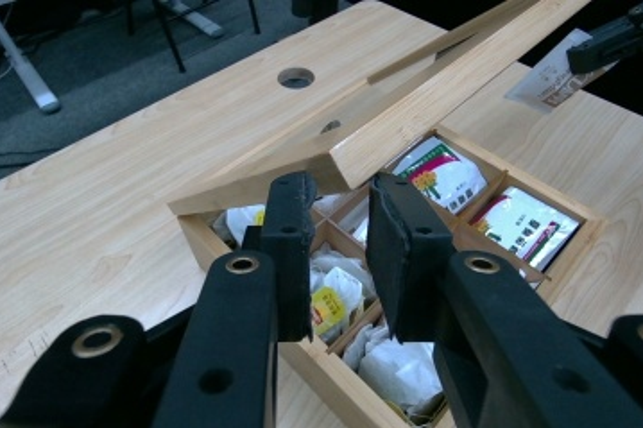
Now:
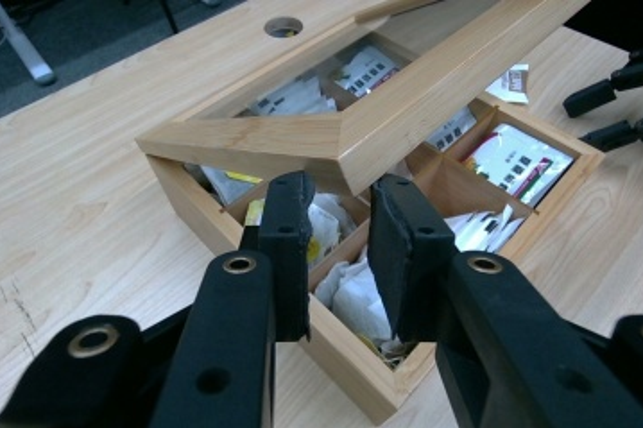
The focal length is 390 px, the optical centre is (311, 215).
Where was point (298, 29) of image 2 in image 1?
[309, 79]
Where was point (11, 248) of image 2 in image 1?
[39, 300]
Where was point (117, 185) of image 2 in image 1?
[141, 237]
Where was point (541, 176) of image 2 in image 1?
[550, 239]
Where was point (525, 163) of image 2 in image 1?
[534, 226]
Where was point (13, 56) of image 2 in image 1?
[18, 84]
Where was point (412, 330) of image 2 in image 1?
on the gripper
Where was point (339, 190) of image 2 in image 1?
moved
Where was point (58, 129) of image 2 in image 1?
[82, 179]
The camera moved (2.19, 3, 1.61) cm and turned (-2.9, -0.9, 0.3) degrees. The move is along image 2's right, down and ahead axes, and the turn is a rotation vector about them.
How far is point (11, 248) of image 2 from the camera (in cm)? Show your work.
Match in image 1: (39, 300)
Lens distortion: small
With the camera's turn undone = (39, 300) rotated by (2.9, 0.9, -0.3) degrees = (51, 280)
Disparity in x = 51 - 11 = 40 px
Pixels from centre = 51 - 311 = -260 px
Depth = (focal length * move right - pixels from centre * move ahead) / disparity = (390 * 2.19 - (-260) * 1.61) / 40 = (854.1 - (-418.6)) / 40 = 1272.7 / 40 = 31.8 cm
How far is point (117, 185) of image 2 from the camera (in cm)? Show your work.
Match in image 1: (141, 237)
Lens distortion: small
With the camera's turn undone = (141, 237) rotated by (2.9, 0.9, -0.3) degrees = (149, 218)
Disparity in y = 218 - 185 = 33 px
Pixels from centre = 218 - 215 = 3 px
Depth = (focal length * move down - pixels from centre * move ahead) / disparity = (390 * 3 - 3 * 1.61) / 33 = (1170 - 4.83) / 33 = 1165.17 / 33 = 35.3 cm
